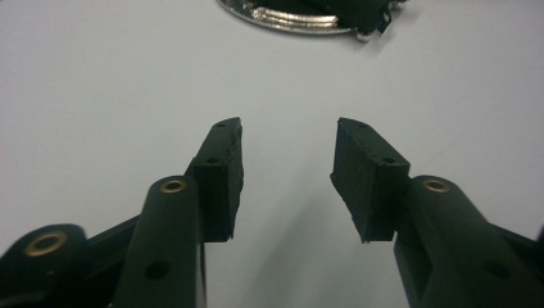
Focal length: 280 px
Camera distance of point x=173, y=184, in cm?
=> approximately 7.7 cm
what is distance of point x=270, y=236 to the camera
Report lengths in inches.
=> approximately 5.2 in
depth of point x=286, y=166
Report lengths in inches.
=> approximately 6.1 in
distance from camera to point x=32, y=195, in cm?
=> approximately 15.3 cm
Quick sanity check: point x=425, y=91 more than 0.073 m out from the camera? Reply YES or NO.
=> YES
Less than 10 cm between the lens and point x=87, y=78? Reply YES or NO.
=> NO
